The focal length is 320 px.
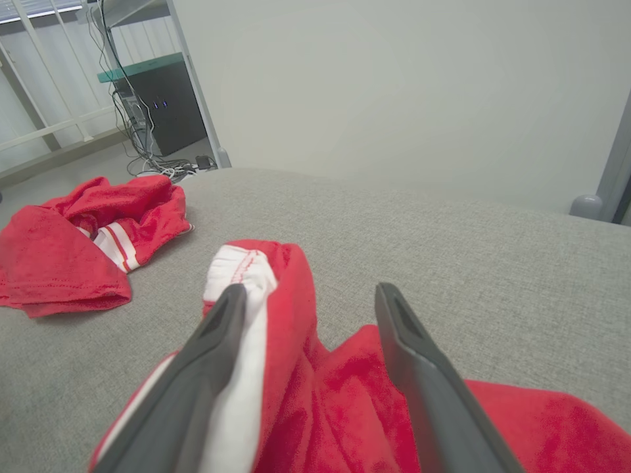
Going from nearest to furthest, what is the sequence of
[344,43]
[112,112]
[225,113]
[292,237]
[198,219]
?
[292,237] < [198,219] < [344,43] < [225,113] < [112,112]

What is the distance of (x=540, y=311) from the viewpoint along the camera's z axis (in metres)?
0.176

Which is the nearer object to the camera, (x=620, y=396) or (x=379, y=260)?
(x=620, y=396)

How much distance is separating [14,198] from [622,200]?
2.779m

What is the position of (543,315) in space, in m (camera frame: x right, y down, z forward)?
(0.123, 0.043, 0.173)

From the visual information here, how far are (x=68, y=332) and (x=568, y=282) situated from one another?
0.341m

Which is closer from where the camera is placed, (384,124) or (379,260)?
(379,260)

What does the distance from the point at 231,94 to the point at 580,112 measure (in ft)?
2.523

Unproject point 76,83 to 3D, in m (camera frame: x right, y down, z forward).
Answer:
(-1.622, -1.039, 2.187)

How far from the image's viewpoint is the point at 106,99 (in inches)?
92.06

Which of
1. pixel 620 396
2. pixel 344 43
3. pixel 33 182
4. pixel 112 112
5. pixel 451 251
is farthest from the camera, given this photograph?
pixel 112 112

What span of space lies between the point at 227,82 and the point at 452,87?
58.7 cm

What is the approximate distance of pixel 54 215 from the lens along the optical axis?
256 mm

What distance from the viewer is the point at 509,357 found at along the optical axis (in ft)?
0.505

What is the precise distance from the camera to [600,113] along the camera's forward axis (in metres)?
0.453

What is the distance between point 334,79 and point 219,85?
0.383 meters

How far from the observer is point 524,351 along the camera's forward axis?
0.156 m

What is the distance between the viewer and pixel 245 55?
798mm

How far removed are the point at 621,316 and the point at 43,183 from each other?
2772mm

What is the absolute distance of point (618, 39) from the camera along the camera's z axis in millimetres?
408

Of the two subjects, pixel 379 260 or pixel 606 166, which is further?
pixel 606 166

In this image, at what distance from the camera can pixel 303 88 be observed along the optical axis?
2.439ft

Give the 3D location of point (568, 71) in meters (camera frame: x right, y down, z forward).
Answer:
(0.343, -0.223, 0.455)
